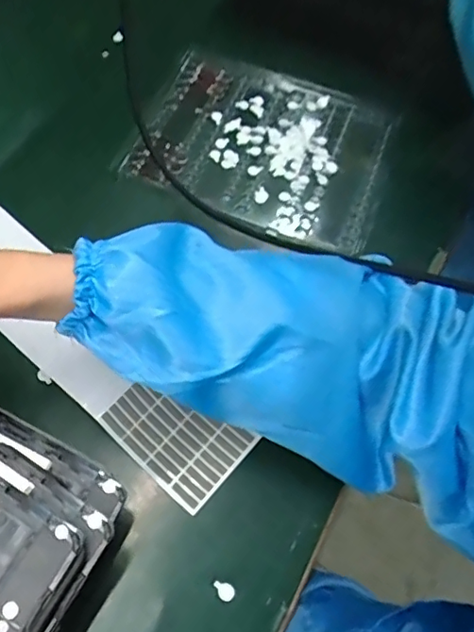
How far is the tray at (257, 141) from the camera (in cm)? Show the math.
Endpoints: (139, 120), (378, 199)
Real size ≈ 21.8 cm
Size in the image = √((378 - 139)² + (199 - 120)²) = 252 px
Focal length ≈ 550 px
Distance = focal length · real size / size in the image = 550 · 21.8 / 252 = 47.6 cm
